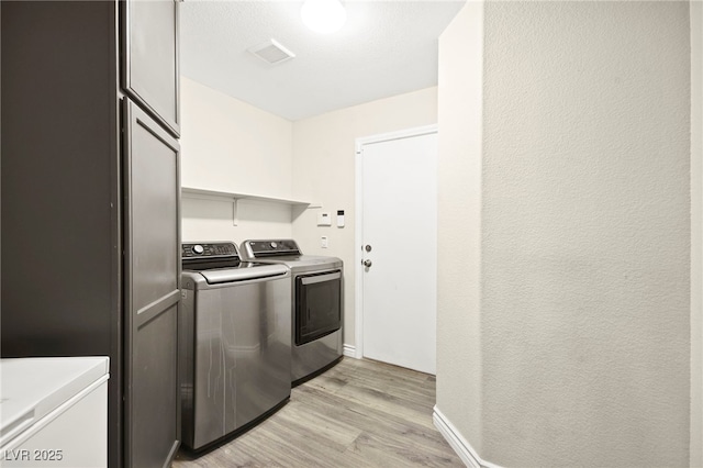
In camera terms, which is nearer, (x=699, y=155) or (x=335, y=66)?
(x=699, y=155)

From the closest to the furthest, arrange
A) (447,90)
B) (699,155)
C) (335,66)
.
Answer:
(699,155), (447,90), (335,66)

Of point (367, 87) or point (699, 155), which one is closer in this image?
point (699, 155)

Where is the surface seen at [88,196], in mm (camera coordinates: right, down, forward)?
(-787, -113, 920)

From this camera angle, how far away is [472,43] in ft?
5.01

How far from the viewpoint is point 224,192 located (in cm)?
236

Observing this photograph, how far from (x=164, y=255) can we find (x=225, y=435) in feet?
3.59

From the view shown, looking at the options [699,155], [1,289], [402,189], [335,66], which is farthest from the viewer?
[402,189]

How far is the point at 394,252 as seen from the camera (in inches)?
106

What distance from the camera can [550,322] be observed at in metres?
1.33

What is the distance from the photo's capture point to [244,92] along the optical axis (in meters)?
2.62

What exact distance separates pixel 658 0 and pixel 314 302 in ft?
8.06

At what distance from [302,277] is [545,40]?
1979 millimetres

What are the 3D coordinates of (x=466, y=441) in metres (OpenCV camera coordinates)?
(0.58, 1.04, 1.55)

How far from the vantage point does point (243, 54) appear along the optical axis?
2.05 meters

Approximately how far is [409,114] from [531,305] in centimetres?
187

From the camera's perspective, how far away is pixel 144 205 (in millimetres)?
1105

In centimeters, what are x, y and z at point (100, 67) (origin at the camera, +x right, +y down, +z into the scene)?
(-74, -49, 91)

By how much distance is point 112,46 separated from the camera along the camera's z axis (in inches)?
35.8

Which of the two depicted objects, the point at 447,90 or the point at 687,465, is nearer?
the point at 687,465

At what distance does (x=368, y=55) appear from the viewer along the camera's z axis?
2.08m

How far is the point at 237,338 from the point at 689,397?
2.03m

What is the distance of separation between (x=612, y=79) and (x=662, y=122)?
255 mm
